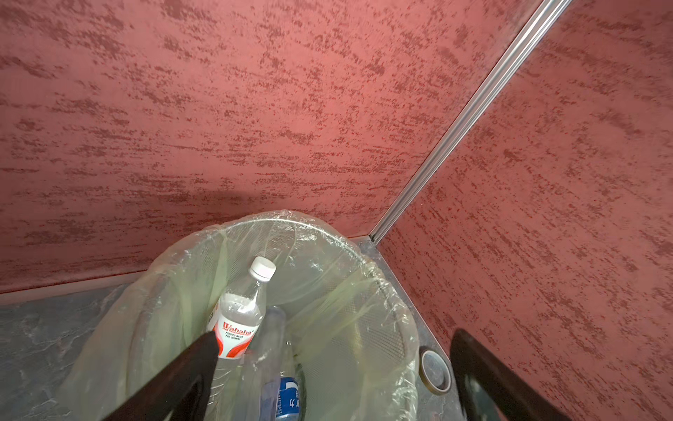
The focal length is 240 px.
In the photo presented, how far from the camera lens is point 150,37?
0.241 m

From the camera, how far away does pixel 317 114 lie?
0.403 metres

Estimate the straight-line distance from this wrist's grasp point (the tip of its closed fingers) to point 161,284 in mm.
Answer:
176

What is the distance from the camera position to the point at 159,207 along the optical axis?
388mm

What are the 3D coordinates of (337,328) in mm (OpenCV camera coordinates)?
(5, 169, 359)

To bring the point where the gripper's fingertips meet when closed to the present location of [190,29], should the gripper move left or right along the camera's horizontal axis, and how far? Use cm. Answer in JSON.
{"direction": "left", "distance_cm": 15.2}

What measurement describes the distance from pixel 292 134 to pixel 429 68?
292mm

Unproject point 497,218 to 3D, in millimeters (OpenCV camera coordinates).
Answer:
(410, 21, 590)

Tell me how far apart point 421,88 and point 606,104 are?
13.43 inches

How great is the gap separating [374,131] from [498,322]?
545 mm

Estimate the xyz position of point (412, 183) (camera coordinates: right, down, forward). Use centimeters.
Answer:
(24.9, -7.5, 74.8)

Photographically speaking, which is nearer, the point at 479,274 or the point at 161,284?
the point at 161,284

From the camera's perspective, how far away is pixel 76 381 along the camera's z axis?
14.5 cm

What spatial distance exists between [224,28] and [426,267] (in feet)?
2.408

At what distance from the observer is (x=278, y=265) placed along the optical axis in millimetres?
352

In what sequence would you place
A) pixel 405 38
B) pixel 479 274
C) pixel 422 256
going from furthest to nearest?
pixel 422 256, pixel 479 274, pixel 405 38

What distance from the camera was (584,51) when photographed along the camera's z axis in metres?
0.464

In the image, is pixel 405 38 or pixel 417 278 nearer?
pixel 405 38

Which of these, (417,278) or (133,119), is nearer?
(133,119)

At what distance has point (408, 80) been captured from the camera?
1.473ft

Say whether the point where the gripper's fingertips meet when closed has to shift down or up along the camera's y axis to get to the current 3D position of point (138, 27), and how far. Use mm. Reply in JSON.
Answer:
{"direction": "up", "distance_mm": 219}

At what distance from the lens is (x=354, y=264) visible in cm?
33.2

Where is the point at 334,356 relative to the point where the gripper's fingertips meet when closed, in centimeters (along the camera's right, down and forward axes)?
(0.2, 16.1, 26.8)

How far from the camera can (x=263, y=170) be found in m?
0.433

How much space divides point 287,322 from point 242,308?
6.26 inches

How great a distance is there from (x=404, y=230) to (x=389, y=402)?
0.620 metres

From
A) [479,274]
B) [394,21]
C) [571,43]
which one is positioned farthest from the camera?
[479,274]
